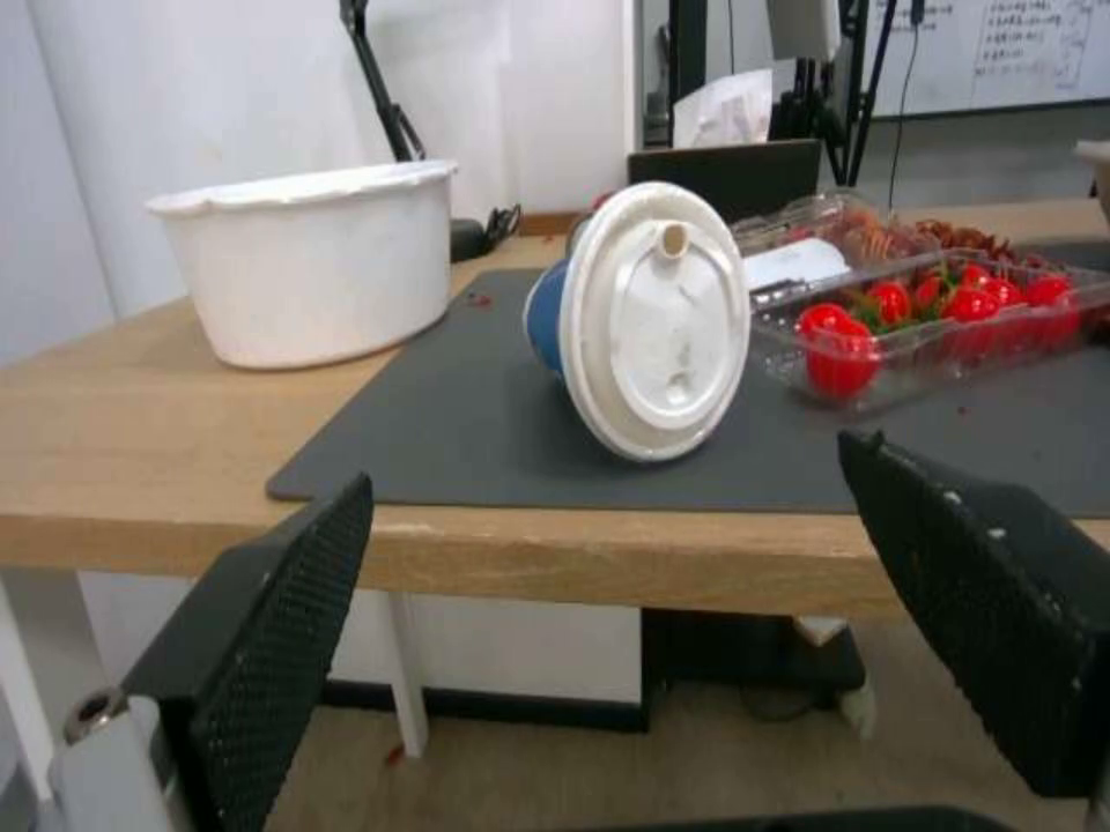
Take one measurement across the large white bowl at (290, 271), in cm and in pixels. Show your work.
True size ≈ 17.9 cm
Endpoints: (189, 286), (448, 249)
Size in pixels = √((448 − 189)² + (286 − 249)²) = 262 px
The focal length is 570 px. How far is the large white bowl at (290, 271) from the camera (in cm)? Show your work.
Distance = focal length × true size / size in pixels = 570 × 17.9 / 262 = 38.9 cm
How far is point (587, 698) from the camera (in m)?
1.133
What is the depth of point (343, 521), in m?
0.107
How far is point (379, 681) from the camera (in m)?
1.211
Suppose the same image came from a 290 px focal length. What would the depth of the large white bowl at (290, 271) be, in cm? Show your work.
Distance = focal length × true size / size in pixels = 290 × 17.9 / 262 = 19.8 cm
